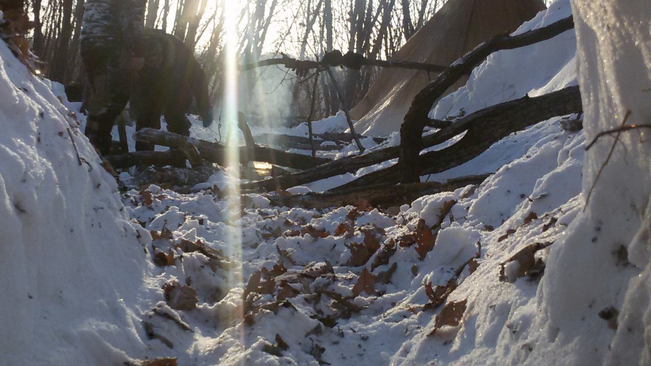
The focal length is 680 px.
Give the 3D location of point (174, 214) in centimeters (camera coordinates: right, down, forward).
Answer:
(-113, 23, 501)

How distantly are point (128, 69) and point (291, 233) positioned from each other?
3.67 metres

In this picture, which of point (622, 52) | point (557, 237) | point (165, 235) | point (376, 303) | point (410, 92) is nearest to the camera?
point (622, 52)

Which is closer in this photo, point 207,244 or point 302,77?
point 207,244

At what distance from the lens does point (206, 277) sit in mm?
3810

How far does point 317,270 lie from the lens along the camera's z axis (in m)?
3.94

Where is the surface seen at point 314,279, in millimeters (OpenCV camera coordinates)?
(-67, 531, 3807)

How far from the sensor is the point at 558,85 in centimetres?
782

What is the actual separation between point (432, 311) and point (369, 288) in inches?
25.4

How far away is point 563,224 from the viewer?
257 centimetres

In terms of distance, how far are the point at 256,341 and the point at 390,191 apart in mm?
3569

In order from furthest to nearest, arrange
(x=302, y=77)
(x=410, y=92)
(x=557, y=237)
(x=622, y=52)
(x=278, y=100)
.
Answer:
(x=278, y=100) → (x=410, y=92) → (x=302, y=77) → (x=557, y=237) → (x=622, y=52)

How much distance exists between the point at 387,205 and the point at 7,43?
3.60 meters

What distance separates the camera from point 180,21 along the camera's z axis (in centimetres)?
2062

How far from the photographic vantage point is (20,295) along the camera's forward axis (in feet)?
7.22

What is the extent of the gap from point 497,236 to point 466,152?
308 centimetres

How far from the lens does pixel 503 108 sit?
5844 mm

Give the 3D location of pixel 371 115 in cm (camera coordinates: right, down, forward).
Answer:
(103, -153, 1531)

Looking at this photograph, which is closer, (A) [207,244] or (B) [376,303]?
(B) [376,303]

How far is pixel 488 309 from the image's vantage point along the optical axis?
8.25 ft

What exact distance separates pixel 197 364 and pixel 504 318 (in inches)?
44.9

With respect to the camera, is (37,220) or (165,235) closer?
(37,220)

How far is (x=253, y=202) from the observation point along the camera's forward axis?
6114 mm
